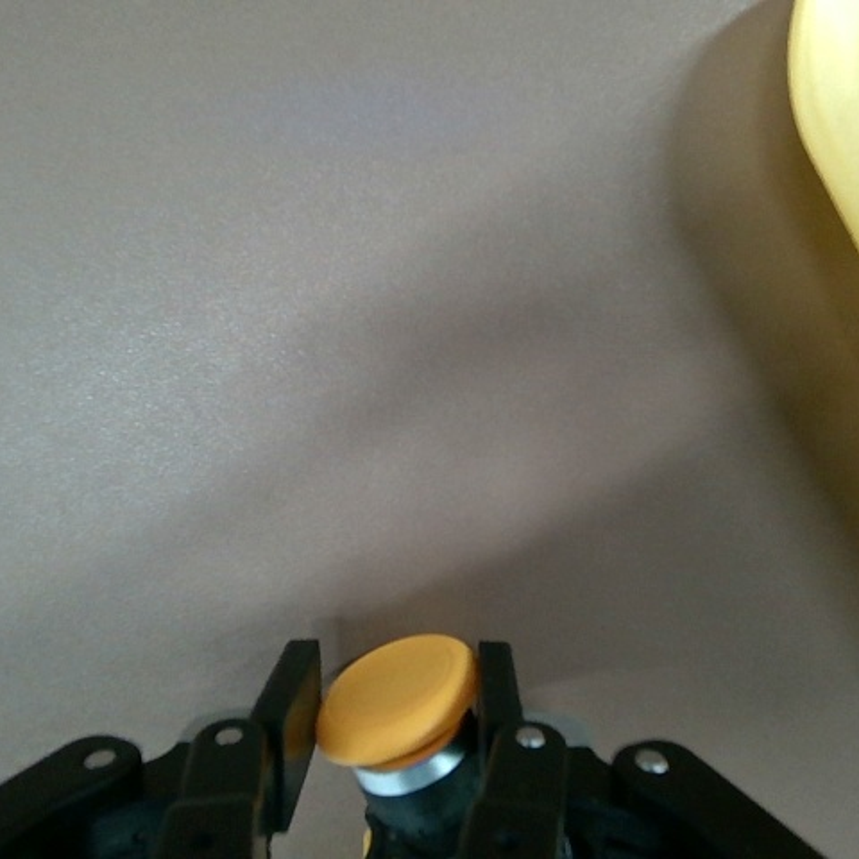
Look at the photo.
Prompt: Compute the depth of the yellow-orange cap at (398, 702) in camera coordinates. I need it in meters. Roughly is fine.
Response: 0.14

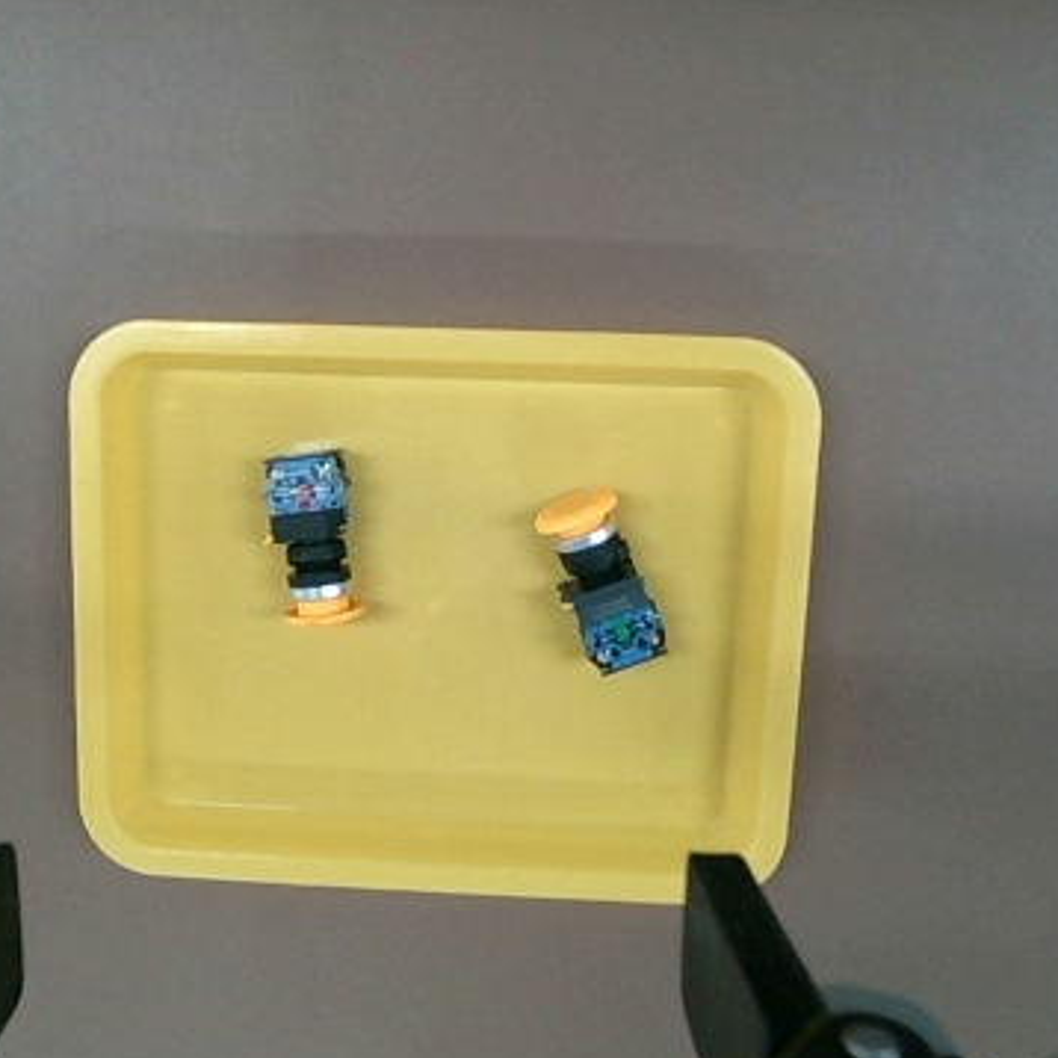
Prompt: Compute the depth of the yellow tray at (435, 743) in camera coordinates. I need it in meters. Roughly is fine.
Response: 0.56

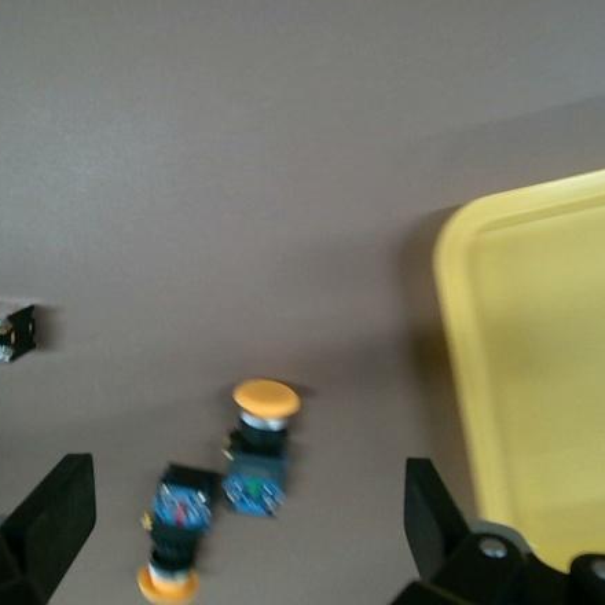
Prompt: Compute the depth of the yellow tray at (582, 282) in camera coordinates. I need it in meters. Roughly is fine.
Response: 0.33

